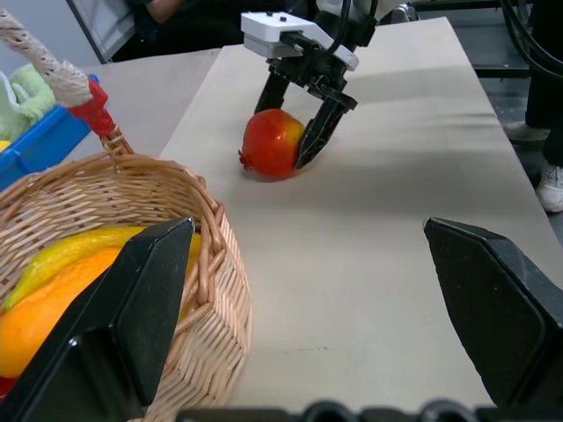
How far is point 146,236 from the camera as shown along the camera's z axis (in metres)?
0.081

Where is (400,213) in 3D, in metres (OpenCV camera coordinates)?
(0.106, 0.001, 0.304)

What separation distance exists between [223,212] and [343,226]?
0.129 metres

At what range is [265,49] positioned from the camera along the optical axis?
286 millimetres

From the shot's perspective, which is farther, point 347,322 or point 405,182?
point 405,182

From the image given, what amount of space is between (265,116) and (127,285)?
0.952ft

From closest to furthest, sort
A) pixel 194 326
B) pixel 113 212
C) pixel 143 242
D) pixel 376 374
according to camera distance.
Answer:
pixel 143 242 < pixel 194 326 < pixel 376 374 < pixel 113 212

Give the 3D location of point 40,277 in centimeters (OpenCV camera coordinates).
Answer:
(-17.7, 4.9, 25.5)

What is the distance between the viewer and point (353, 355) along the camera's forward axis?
23.0 cm

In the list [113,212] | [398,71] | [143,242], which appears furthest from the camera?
[398,71]

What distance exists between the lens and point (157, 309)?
0.247ft

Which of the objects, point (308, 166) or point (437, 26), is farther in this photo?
point (437, 26)

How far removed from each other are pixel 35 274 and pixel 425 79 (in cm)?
47.1

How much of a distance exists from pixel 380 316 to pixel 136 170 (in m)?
0.209

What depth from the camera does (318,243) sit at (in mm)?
299

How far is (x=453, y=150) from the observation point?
346 mm

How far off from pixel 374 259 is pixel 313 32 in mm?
191

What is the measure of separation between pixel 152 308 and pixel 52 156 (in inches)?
19.13

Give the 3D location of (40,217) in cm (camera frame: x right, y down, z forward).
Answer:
(-18.8, 0.5, 27.1)

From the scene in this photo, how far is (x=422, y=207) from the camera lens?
304 millimetres

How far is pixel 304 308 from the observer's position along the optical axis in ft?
0.852

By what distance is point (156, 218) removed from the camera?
29.4 cm
